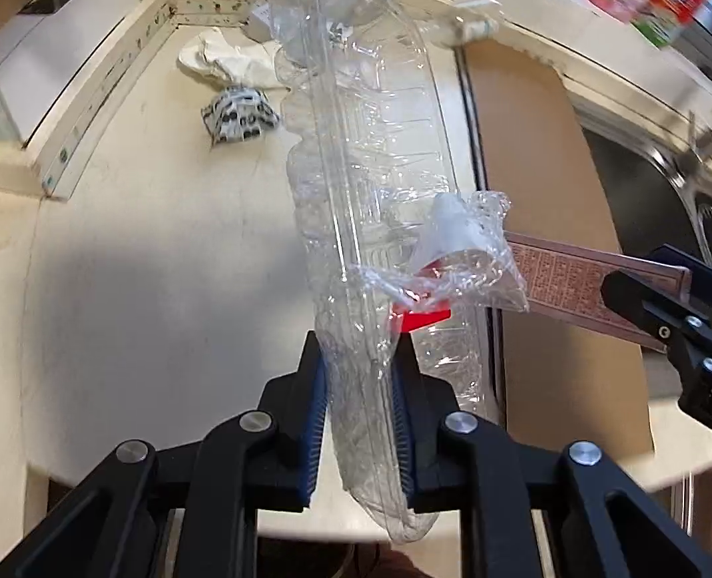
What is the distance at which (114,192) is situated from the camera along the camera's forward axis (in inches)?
10.19

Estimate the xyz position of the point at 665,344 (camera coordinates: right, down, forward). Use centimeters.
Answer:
(12.3, 2.6, 13.2)

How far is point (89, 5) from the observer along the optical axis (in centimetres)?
20.9

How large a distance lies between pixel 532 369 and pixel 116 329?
0.929 feet

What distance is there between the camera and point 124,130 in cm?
27.8

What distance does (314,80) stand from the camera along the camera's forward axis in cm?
11.3

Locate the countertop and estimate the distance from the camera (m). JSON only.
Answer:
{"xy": [138, 281], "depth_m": 0.241}

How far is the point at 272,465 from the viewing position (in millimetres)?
76

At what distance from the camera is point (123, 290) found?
0.235m

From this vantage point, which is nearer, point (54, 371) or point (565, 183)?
point (54, 371)

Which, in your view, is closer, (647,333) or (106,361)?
(647,333)

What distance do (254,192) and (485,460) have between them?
0.857ft

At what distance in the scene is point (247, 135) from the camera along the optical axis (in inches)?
11.78

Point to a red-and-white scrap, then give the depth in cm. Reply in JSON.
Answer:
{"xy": [437, 274], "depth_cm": 12.3}

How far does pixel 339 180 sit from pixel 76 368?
0.205 metres

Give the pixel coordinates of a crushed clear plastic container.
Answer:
[371, 162]

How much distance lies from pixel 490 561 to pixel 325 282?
86mm

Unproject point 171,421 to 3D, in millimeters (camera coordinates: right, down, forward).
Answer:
(-106, 79, 216)

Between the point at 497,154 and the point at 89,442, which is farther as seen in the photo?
the point at 497,154

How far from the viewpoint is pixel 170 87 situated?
0.991 feet
